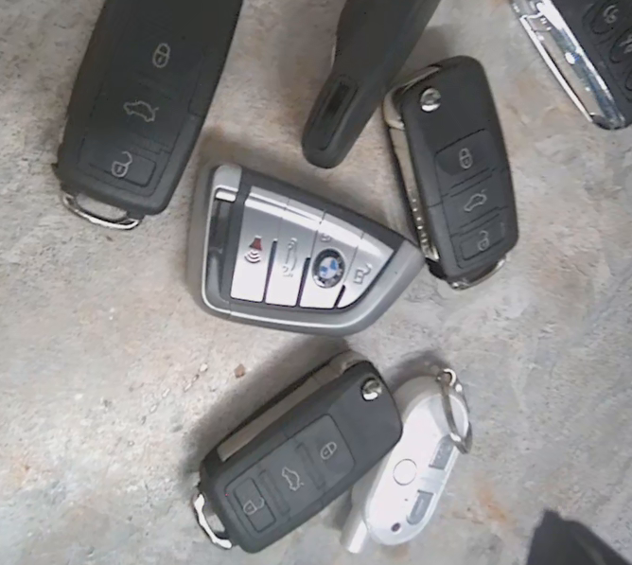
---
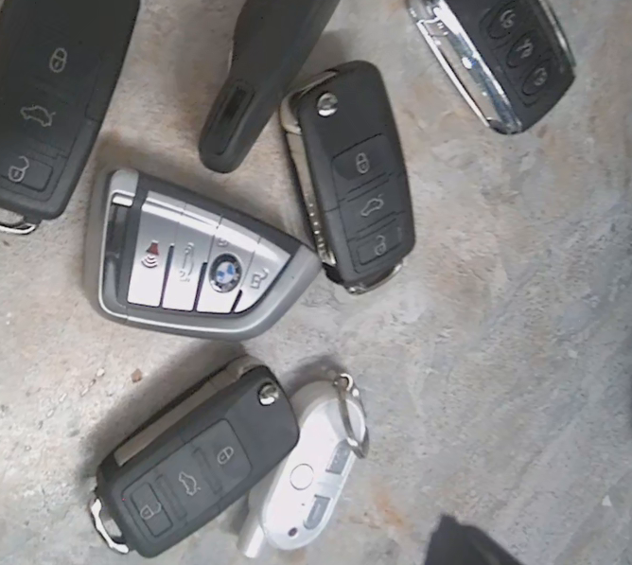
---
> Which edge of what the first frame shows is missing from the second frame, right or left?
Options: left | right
left
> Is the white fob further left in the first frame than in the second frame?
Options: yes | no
no
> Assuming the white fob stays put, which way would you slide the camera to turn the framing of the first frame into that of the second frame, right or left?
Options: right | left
right
